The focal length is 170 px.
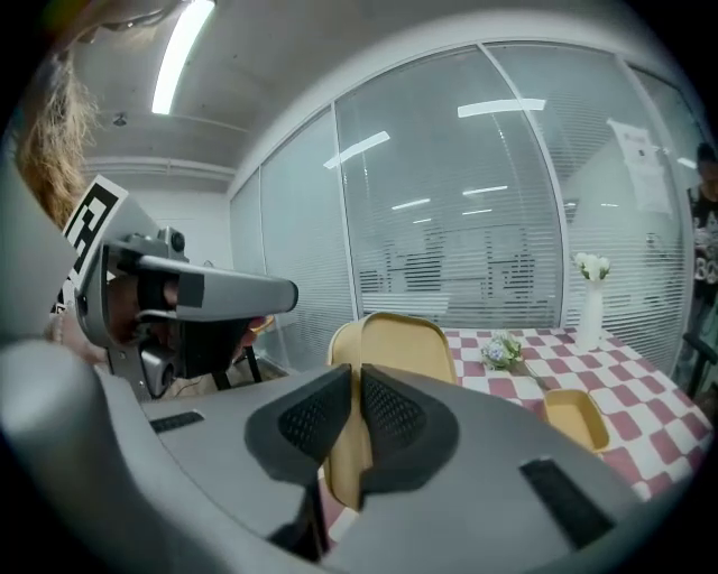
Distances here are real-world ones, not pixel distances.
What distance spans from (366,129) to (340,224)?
2.063 ft

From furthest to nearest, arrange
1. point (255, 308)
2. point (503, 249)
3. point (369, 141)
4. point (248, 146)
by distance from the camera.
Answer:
point (248, 146) > point (369, 141) > point (503, 249) > point (255, 308)

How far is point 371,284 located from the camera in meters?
0.959

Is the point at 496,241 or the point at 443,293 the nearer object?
the point at 496,241

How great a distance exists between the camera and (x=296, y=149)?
116.7cm

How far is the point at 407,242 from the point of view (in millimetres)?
813

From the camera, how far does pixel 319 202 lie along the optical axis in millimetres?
1097

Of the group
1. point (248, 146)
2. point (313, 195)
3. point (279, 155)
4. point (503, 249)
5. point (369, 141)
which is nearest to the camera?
point (503, 249)

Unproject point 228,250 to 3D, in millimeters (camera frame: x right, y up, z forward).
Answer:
(-2018, 475, 2174)

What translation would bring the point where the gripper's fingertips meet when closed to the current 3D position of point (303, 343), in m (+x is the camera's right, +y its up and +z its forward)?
(-0.507, -0.508, 1.323)

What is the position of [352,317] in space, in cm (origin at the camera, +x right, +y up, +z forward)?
(-4.9, -23.4, 107.0)

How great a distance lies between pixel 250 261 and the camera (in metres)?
1.805

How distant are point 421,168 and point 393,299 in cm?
69.1

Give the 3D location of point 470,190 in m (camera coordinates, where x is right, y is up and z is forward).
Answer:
(0.486, 0.405, 0.613)

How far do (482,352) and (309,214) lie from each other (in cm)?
128.5

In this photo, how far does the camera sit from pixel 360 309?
40.51 inches

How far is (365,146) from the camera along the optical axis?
0.851 meters

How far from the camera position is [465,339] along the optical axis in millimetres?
599

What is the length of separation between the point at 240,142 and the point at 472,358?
338.0cm

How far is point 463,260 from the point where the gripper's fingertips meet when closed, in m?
0.754

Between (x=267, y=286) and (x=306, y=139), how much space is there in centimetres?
157.1

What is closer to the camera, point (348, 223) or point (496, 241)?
point (496, 241)

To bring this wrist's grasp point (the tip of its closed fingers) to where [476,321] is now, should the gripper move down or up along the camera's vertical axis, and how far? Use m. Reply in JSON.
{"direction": "down", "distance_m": 0.129}

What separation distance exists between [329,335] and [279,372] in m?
1.061

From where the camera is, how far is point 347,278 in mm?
1051

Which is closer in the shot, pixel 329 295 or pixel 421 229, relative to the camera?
pixel 421 229

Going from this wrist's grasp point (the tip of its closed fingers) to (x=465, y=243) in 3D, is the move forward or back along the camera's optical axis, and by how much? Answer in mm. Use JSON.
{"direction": "forward", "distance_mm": 561}
